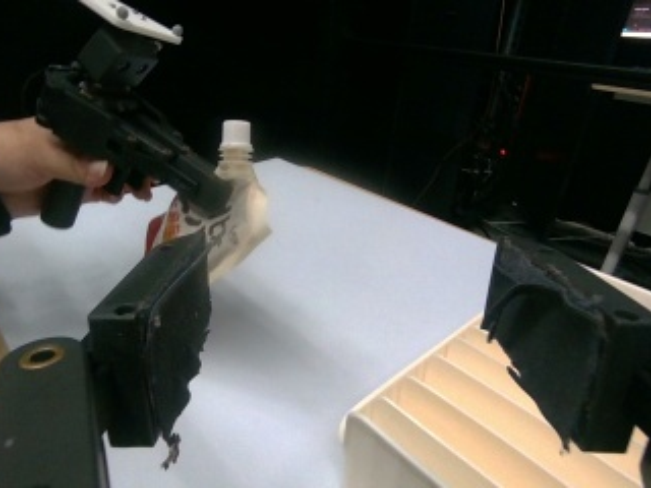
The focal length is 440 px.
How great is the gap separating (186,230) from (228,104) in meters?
1.088

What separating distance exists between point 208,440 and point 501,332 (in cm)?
24.8

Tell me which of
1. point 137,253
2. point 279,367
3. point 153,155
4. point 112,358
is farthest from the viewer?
point 137,253

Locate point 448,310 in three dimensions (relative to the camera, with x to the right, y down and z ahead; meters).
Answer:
(0.119, 0.064, 0.436)

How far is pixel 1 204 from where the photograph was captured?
28.8cm

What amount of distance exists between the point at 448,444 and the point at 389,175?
1547 mm

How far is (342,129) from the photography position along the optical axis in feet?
5.378

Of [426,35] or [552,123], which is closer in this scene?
[426,35]

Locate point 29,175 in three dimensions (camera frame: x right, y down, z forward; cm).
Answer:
(-19.5, -4.5, 28.1)

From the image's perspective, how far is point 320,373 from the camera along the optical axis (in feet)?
1.146

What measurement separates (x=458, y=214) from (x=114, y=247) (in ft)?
5.356

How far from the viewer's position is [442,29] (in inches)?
56.12

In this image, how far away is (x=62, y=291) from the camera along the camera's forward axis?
16.25 inches

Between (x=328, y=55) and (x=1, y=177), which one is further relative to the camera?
(x=328, y=55)

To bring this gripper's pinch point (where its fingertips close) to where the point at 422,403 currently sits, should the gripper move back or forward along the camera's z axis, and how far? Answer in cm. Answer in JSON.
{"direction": "forward", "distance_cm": 14.7}

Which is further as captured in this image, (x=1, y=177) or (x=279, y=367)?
(x=279, y=367)

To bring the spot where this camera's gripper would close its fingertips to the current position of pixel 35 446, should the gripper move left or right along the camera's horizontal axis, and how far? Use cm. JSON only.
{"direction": "left", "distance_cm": 3.6}

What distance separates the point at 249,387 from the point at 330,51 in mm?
1359

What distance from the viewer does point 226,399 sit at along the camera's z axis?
317 millimetres

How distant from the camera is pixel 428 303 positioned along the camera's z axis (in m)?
0.442

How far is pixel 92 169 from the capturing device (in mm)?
270

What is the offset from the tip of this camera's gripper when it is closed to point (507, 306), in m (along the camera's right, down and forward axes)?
(0.035, 0.007, -0.018)

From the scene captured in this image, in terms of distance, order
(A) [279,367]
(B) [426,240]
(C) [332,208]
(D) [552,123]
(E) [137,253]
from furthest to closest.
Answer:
(D) [552,123]
(C) [332,208]
(B) [426,240]
(E) [137,253]
(A) [279,367]

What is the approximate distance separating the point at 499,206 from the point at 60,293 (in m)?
2.086

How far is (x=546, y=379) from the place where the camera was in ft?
0.270

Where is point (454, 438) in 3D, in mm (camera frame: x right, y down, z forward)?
(70, 106, 244)

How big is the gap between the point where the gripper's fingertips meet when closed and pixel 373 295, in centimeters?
34.3
